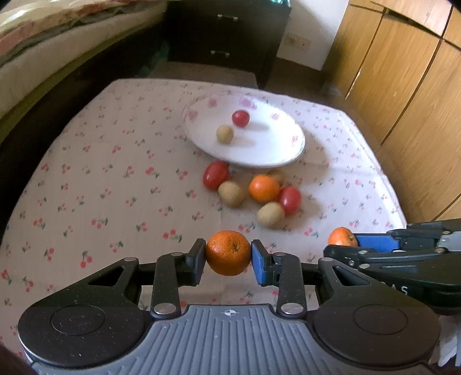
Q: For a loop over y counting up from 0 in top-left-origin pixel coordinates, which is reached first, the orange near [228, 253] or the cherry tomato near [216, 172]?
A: the cherry tomato
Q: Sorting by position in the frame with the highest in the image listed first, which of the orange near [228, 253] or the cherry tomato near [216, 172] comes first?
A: the cherry tomato
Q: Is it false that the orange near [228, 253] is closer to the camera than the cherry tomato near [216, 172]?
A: no
